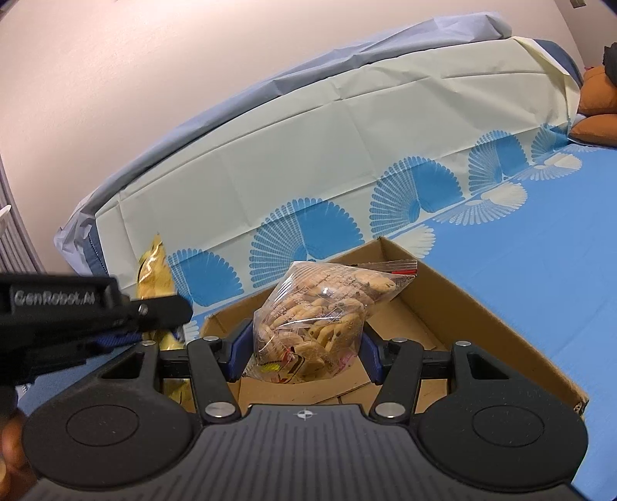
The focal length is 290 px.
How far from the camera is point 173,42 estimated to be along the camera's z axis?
651mm

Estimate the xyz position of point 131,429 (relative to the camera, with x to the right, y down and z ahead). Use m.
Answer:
(-0.036, 0.036, 0.043)

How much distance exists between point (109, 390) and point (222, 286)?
2.068ft

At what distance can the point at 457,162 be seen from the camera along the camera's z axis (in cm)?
64.8

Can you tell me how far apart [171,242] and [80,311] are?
627 millimetres

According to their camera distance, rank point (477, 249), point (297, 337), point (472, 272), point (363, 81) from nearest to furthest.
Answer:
point (297, 337), point (472, 272), point (477, 249), point (363, 81)

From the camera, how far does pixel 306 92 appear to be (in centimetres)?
63.2

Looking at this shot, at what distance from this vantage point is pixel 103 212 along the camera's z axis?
0.644m

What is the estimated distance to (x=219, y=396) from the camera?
0.062 m

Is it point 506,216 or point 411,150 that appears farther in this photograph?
point 411,150

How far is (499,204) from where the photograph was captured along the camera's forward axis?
55.3cm

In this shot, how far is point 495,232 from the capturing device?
477mm

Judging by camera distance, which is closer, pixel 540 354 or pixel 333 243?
pixel 540 354

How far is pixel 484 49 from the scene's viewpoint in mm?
613

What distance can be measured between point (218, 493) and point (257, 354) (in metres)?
0.086

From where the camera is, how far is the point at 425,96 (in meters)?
0.625

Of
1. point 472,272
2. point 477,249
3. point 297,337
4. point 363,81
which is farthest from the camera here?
point 363,81

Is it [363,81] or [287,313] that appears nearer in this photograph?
[287,313]

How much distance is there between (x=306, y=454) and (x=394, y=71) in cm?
81.5

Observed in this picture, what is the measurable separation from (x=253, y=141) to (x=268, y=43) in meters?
0.373

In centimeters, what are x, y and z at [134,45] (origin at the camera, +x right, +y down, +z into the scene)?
(-56.8, -70.1, 63.1)

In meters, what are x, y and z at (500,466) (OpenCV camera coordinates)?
(0.035, 0.038, 0.032)

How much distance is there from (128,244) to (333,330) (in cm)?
71.2
